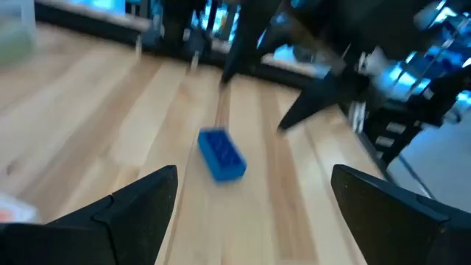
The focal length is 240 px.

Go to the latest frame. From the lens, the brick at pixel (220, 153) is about 25.6 centimetres away.
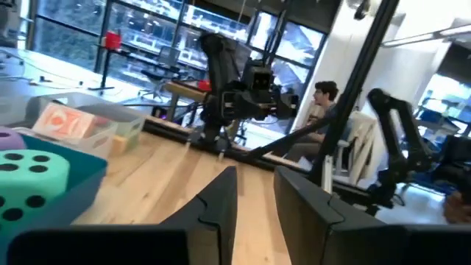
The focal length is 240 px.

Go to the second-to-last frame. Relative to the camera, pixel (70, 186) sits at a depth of 20.5 centimetres.
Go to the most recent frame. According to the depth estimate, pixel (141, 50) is 441.6 centimetres from the camera.
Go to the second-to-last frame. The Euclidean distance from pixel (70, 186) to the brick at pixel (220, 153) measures 13.9 centimetres.
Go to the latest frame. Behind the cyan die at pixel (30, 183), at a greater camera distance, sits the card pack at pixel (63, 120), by 21.9 centimetres.
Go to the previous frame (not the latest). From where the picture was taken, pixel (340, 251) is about 22.7 centimetres away.
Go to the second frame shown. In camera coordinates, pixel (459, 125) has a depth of 401.7 centimetres.
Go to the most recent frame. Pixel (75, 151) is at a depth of 36.7 centimetres.
